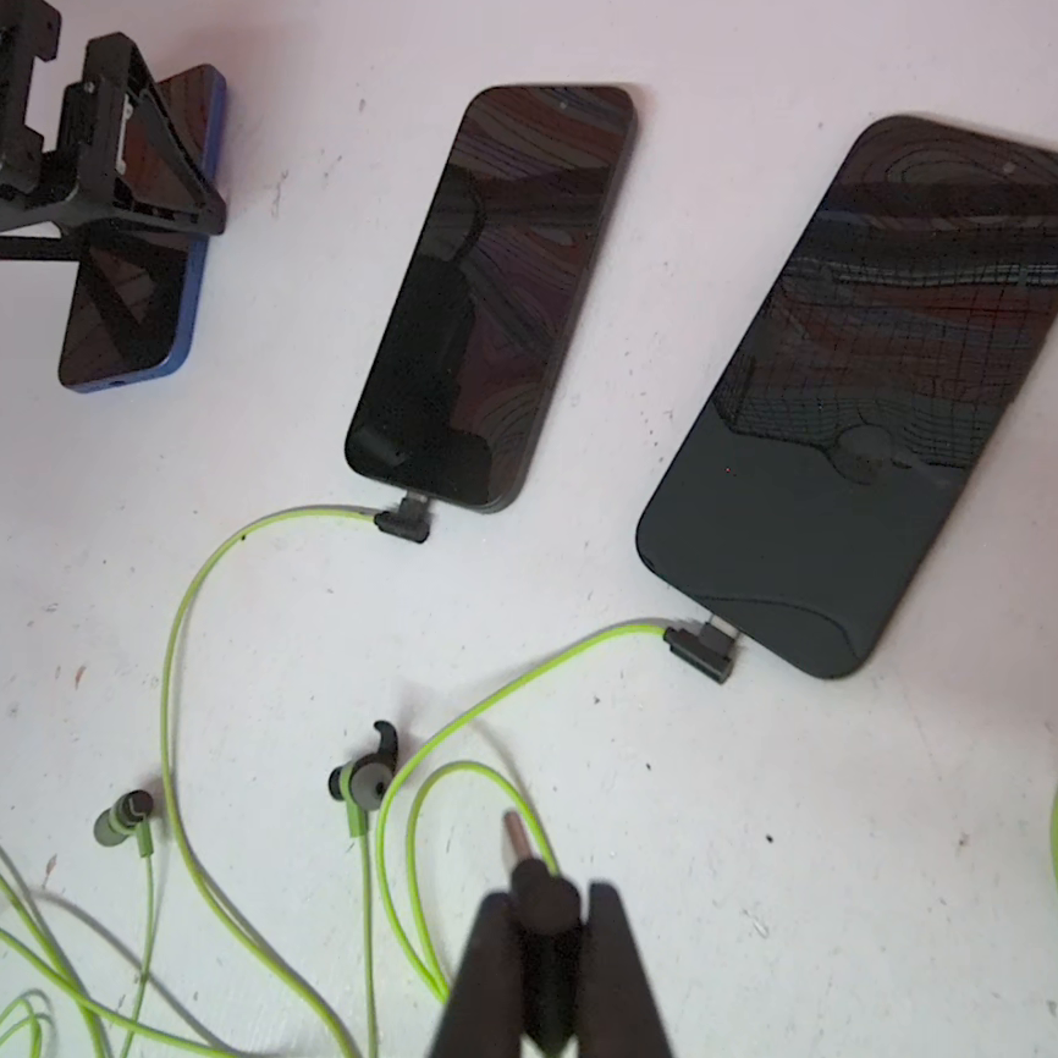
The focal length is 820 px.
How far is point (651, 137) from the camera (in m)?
0.293
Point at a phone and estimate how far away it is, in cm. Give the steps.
Location: (496, 275)
Edge pixels: (423, 494), (556, 86)
Span in pixels = sqrt((556 - 423)**2 + (494 - 86)**2) = 429 px
Actual span ~ 15.0 cm
Depth = focal length * actual span / span in pixels = 820 * 15.0 / 429 = 28.7 cm
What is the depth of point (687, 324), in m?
0.265
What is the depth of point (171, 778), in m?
0.288
